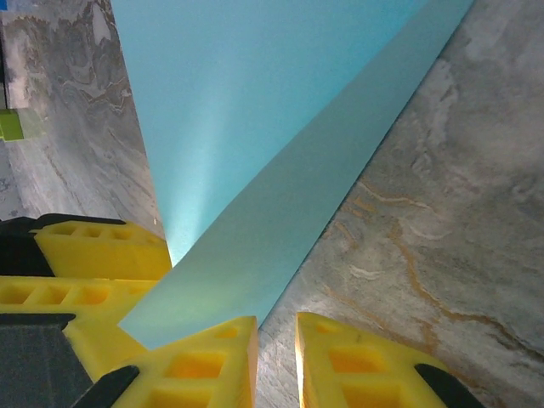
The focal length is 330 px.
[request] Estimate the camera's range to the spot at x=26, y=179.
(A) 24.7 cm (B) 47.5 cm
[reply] B
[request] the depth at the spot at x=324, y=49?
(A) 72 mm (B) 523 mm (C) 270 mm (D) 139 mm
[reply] A
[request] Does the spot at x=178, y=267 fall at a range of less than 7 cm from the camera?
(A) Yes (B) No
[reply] B
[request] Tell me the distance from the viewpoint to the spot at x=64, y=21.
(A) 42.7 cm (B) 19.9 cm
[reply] B
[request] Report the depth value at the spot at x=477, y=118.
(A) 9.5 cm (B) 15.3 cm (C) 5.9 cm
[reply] C
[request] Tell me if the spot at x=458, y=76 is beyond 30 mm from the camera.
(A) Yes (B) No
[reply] A
